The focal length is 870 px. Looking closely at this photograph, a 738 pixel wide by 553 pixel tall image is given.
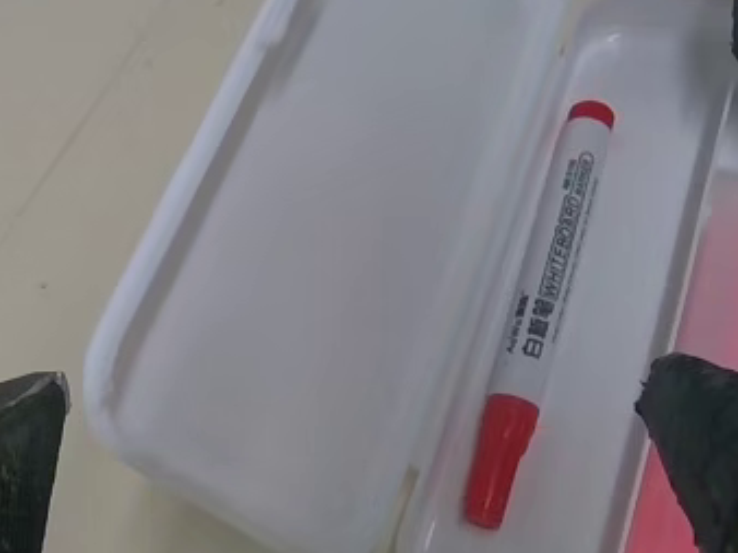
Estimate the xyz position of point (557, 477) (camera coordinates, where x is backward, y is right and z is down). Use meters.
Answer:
(-0.215, 0.046, 0.050)

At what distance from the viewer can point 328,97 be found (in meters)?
0.200

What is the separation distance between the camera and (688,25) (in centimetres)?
27.6

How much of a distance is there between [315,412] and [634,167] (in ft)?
0.407

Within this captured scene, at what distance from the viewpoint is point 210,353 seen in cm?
17.1

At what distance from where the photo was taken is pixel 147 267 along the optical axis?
16.0cm

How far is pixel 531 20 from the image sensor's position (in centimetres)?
26.7

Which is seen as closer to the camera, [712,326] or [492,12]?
[712,326]

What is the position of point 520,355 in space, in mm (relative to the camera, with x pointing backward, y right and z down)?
(-222, 38, 20)

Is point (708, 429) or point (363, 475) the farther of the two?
point (363, 475)

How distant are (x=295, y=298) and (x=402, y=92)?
6.4 cm

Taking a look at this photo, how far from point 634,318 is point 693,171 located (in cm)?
5.0

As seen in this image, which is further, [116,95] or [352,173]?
[116,95]

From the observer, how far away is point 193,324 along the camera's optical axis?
168 mm

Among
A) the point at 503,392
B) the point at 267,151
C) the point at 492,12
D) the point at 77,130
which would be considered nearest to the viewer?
the point at 267,151

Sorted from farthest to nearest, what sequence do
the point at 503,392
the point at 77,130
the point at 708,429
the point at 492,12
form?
the point at 77,130
the point at 492,12
the point at 503,392
the point at 708,429

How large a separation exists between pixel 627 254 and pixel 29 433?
0.623 feet

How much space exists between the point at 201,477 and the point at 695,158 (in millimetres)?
170

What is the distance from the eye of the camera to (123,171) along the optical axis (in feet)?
0.973

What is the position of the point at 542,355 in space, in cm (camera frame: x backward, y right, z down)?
(-22.3, 4.4, 2.0)

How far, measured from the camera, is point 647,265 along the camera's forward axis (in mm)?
240

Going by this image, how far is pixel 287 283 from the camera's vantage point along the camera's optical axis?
18.9 cm

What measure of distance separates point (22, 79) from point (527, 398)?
0.232 m
